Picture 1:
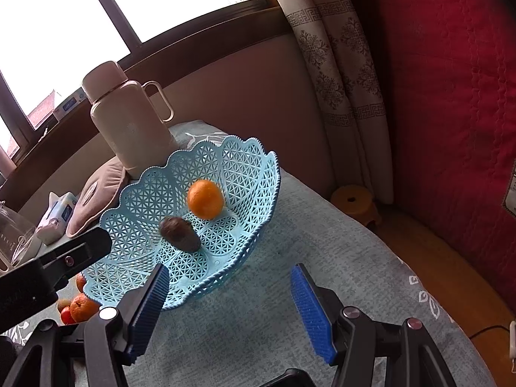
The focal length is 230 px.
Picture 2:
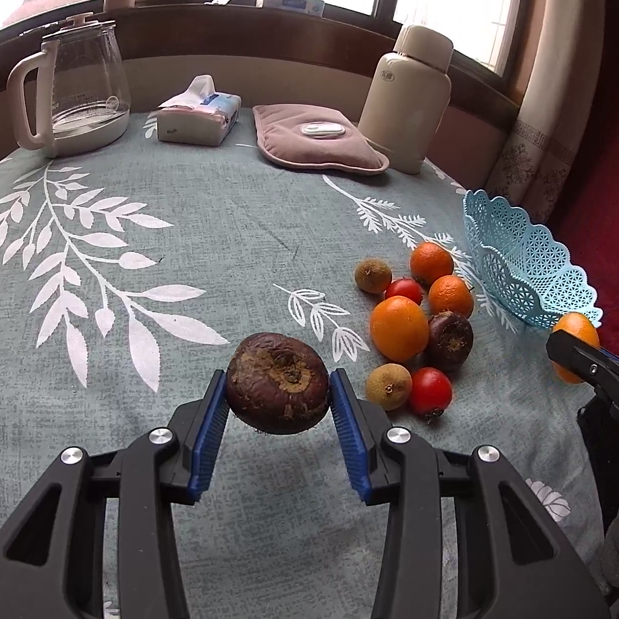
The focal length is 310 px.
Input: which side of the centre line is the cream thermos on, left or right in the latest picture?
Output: Right
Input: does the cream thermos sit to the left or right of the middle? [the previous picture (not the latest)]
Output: Left
